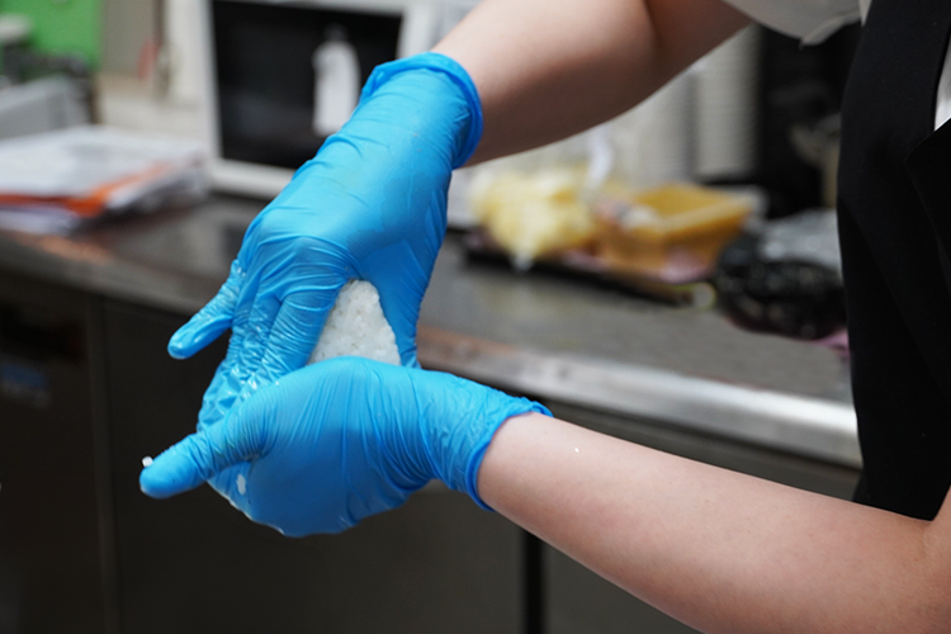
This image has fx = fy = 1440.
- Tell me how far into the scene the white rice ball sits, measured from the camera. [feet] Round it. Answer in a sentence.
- The range from the camera to the white rice ball is 3 feet.
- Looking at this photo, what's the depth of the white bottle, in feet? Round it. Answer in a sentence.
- Measured from the camera, the white bottle is 5 feet away.
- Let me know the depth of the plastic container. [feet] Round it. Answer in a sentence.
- Relative to the camera, the plastic container sits at a depth of 4 feet.
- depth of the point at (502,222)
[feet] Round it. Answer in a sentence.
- Looking through the camera, the point at (502,222) is about 5 feet away.
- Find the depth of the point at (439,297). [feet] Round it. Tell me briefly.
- The camera depth at the point at (439,297) is 5 feet.
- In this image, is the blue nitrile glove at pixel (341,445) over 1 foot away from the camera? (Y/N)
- Y
